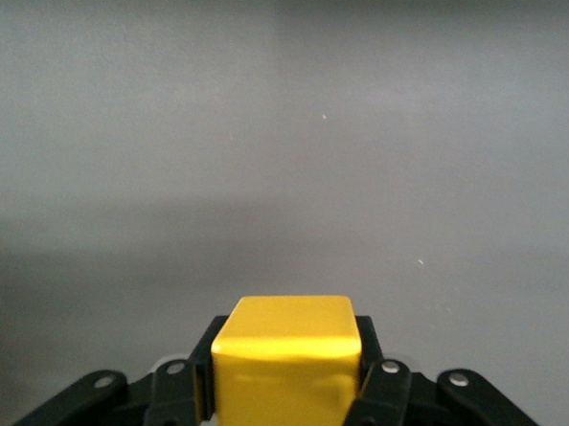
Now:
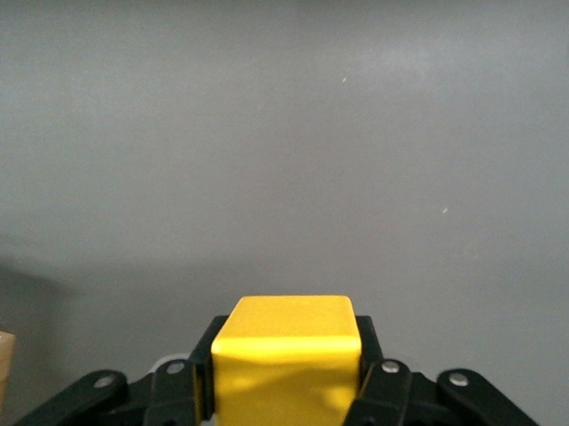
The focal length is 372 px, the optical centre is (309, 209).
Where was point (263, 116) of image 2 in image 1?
[234, 142]
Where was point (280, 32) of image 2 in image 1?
[259, 52]
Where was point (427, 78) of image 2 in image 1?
[415, 120]
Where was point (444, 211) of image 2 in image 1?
[417, 260]
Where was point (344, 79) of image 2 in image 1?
[324, 112]
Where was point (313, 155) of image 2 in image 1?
[284, 189]
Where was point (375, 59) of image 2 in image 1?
[360, 94]
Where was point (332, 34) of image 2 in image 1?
[316, 62]
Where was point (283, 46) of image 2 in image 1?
[260, 69]
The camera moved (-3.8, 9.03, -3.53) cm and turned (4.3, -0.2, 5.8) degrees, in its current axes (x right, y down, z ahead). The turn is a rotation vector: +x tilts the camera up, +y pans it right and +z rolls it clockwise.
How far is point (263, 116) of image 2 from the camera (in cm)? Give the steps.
Match in image 1: (234, 142)
Lens distortion: small
Corrected for the turn = (234, 142) rotated by (-4.3, 0.2, -5.8) degrees = (231, 178)
Disparity in y = 178 - 116 = 62 px
Pixels from centre = 178 - 209 = -31 px
Depth = (focal length * move down - pixels from centre * move ahead) / disparity = (372 * 9.03 - (-31) * (-3.53)) / 62 = (3359.16 - 109.43) / 62 = 3249.73 / 62 = 52.4 cm
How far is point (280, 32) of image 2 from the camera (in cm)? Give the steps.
Match in image 1: (259, 52)
Lens distortion: small
Corrected for the turn = (259, 52) rotated by (-4.3, 0.2, -5.8) degrees = (248, 90)
Disparity in y = 90 - 32 = 58 px
Pixels from centre = 90 - 209 = -119 px
Depth = (focal length * move down - pixels from centre * move ahead) / disparity = (372 * 9.03 - (-119) * (-3.53)) / 58 = (3359.16 - 420.07) / 58 = 2939.09 / 58 = 50.7 cm
